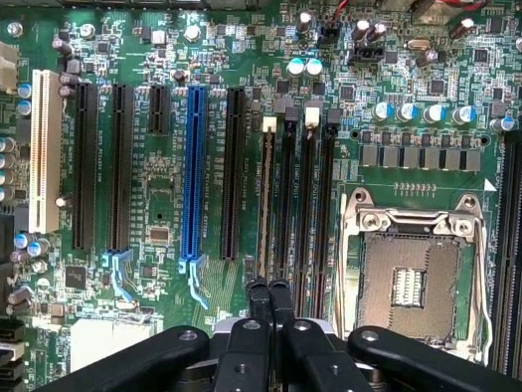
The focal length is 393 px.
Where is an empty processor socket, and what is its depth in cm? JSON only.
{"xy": [413, 278], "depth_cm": 20.5}
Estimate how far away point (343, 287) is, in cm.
20.7
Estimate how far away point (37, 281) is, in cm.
22.3
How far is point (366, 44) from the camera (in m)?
0.20
